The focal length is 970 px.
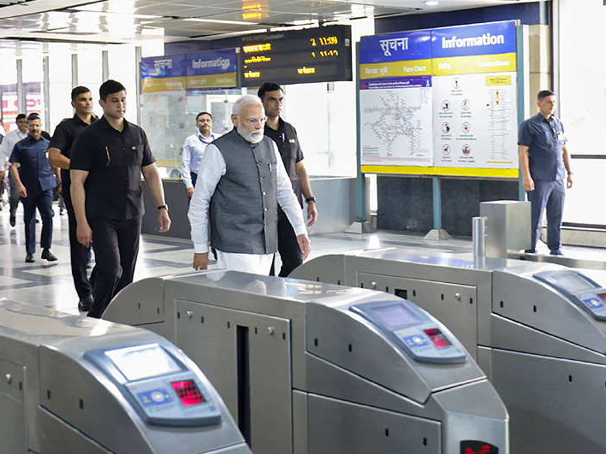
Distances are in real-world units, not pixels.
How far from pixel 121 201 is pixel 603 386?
3591mm

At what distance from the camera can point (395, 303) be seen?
263 cm

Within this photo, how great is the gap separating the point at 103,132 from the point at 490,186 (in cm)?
618

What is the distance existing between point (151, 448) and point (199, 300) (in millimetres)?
1181

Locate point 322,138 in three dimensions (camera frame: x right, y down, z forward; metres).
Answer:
(0.27, -1.25, 13.58)

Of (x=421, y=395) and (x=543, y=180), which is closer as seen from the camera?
(x=421, y=395)

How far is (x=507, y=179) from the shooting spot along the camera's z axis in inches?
428

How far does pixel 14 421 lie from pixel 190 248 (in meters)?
8.89

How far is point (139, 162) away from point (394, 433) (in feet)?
12.6

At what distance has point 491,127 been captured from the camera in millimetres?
10508

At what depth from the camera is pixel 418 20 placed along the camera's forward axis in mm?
11589

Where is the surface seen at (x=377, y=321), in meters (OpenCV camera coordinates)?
(0.19, 0.24, 2.52)

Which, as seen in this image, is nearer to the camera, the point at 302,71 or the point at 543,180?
the point at 543,180

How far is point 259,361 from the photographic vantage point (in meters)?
2.82

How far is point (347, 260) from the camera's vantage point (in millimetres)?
3421

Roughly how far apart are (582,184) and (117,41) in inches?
288

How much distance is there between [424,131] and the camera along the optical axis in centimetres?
1121

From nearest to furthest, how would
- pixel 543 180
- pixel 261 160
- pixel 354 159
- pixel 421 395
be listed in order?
pixel 421 395 < pixel 261 160 < pixel 543 180 < pixel 354 159

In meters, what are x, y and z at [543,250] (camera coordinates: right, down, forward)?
(2.69, 0.26, 10.76)

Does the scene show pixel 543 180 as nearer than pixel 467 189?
Yes

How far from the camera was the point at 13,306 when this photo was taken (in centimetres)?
253

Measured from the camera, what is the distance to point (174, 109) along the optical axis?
14.3m

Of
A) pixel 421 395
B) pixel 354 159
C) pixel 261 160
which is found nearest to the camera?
pixel 421 395
